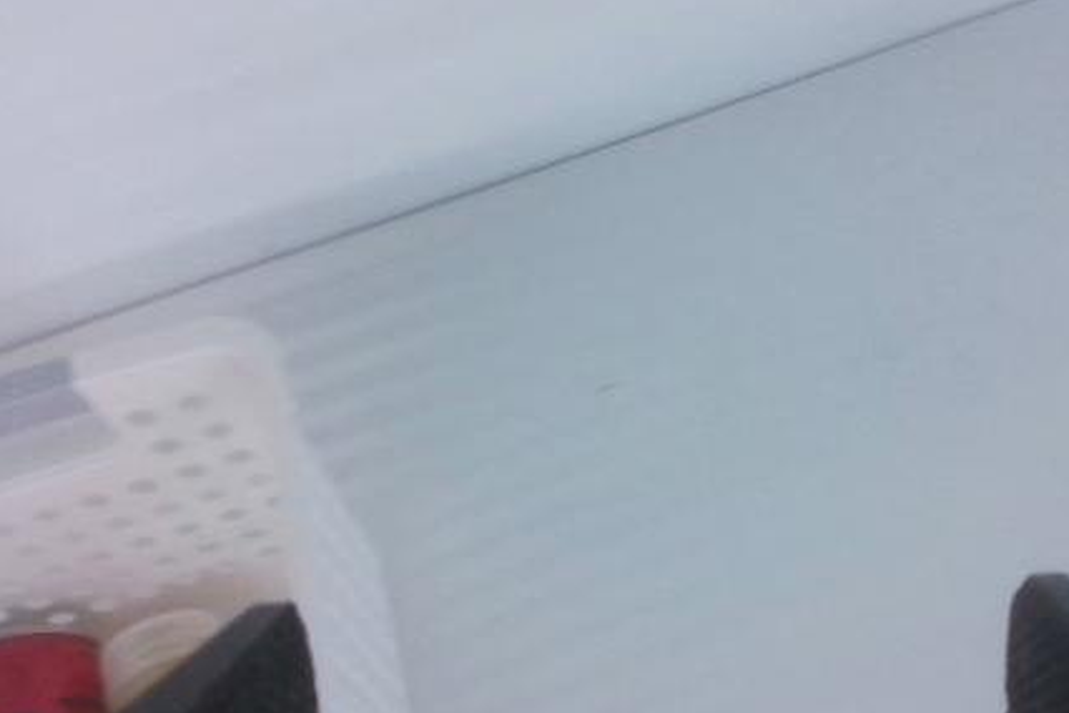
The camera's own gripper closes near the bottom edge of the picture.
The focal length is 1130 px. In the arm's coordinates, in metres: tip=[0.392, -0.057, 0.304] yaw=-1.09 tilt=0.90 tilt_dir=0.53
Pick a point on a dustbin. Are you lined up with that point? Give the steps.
Dustbin: at (209, 412)
Spot straight below the gripper: below the picture
Gap right in the picture ≈ -0.134 m
Gap up in the picture ≈ 0.124 m
Picture right, in the arm's axes = (cos(yaw), sin(yaw)) = (cos(-1.09), sin(-1.09)) = (0.462, -0.887)
Picture up, in the arm's axes = (-sin(yaw), cos(yaw)) = (0.887, 0.462)
Move = gap right × picture right + gap up × picture up = -0.134 × (0.462, -0.887) + 0.124 × (0.887, 0.462) = (0.048, 0.176) m
New position = tip + move = (0.392, -0.057) + (0.048, 0.176) = (0.440, 0.119) m
Distance to move = √(0.048² + 0.176²) = 0.182 m
Lined up (within 0.02 m)? 0.182 ≥ 0.02, so no
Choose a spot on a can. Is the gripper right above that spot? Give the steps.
Can: at (6, 704)
Spot straight below the gripper: below the picture
Gap right in the picture ≈ -0.226 m
Gap up in the picture ≈ 0.070 m
Picture right, in the arm's axes = (cos(yaw), sin(yaw)) = (cos(-1.09), sin(-1.09)) = (0.462, -0.887)
Picture up, in the arm's axes = (-sin(yaw), cos(yaw)) = (0.887, 0.462)
Move = gap right × picture right + gap up × picture up = -0.226 × (0.462, -0.887) + 0.070 × (0.887, 0.462) = (-0.042, 0.233) m
New position = tip + move = (0.392, -0.057) + (-0.042, 0.233) = (0.350, 0.176) m
Distance to move = √((-0.042)² + 0.233²) = 0.237 m
Lined up (within 0.02 m)? 0.237 ≥ 0.02, so no
